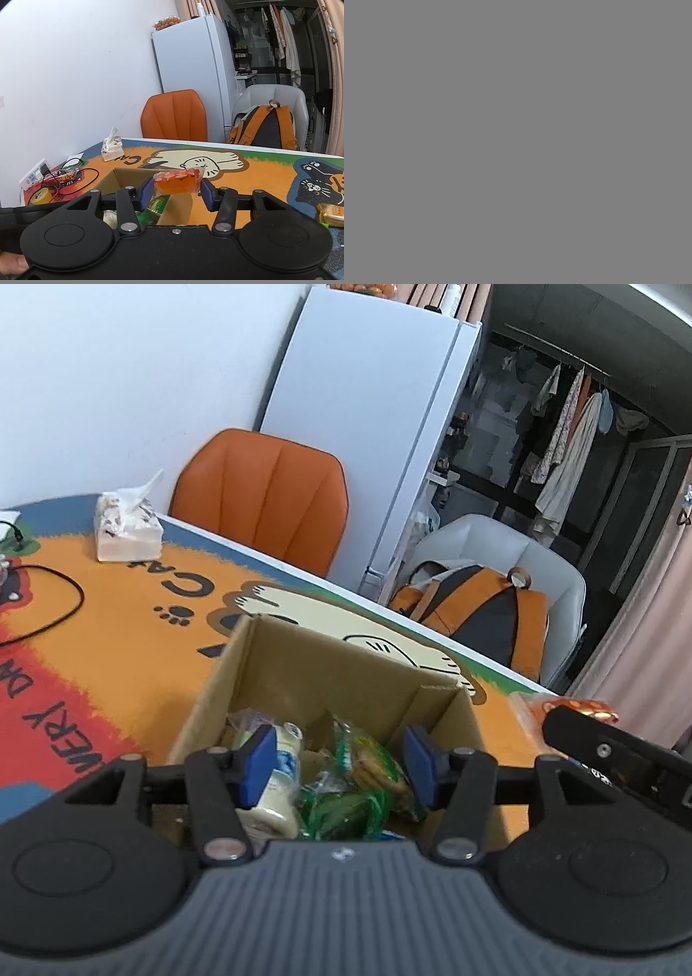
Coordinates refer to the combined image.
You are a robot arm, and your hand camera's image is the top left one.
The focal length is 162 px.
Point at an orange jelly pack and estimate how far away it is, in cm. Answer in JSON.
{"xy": [176, 183], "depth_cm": 13.3}
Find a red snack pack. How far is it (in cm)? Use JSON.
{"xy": [64, 177], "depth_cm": 48.6}
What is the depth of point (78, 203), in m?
0.075
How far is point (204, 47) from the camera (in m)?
0.971
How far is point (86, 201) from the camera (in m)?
0.081
